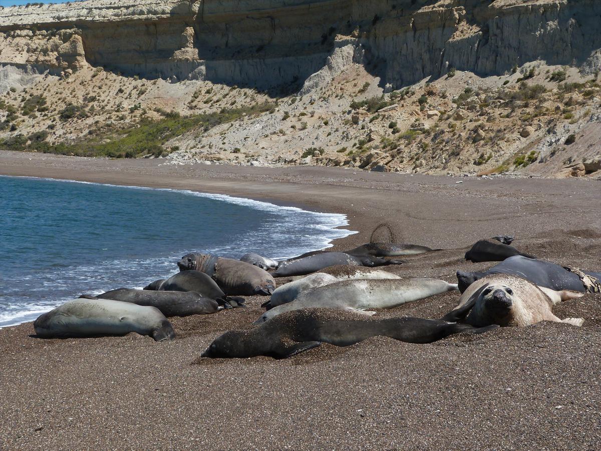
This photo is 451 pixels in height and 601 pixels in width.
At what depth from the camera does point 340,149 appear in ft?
217

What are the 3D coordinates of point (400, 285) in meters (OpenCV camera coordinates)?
(1.05, 0.63, 12.63)

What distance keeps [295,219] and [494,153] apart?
18821mm

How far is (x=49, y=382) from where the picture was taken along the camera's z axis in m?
9.50

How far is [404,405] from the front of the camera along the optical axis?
7.05 m

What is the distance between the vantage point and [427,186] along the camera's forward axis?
144ft

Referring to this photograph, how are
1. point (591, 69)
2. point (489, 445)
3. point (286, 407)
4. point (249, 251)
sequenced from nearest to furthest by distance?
point (489, 445) < point (286, 407) < point (249, 251) < point (591, 69)

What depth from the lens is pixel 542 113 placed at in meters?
52.9

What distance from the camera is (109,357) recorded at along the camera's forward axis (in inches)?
426

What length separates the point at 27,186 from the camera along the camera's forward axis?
5497 cm

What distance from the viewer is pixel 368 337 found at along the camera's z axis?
32.3ft

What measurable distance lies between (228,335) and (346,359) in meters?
1.60

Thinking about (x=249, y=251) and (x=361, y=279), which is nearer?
(x=361, y=279)

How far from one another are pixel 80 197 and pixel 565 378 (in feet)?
131

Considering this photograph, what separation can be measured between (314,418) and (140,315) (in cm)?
613

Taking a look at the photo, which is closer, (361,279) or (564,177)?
(361,279)

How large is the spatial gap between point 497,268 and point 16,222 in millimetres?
21598

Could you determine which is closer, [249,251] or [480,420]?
[480,420]

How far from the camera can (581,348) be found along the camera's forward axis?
8094 millimetres

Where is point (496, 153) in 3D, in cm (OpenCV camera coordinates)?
(813, -299, 5012)

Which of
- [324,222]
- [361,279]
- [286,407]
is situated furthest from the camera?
[324,222]

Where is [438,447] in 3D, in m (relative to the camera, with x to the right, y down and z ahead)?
(0.69, 1.11, 6.06)

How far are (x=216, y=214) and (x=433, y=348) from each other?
2720cm
